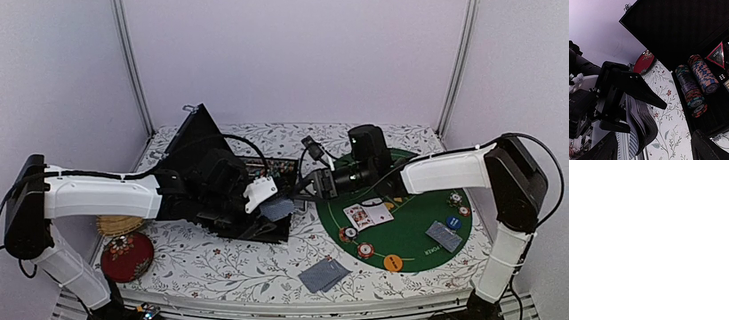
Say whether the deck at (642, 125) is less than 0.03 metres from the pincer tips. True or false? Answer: true
